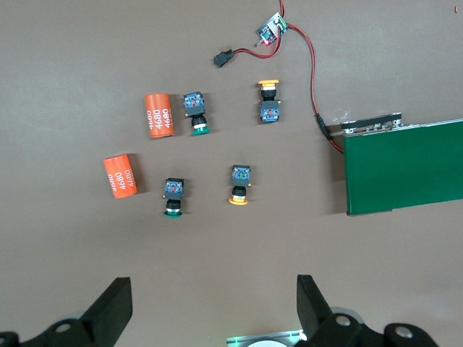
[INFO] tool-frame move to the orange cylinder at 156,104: 133 mm left, 164 mm up, 368 mm forward
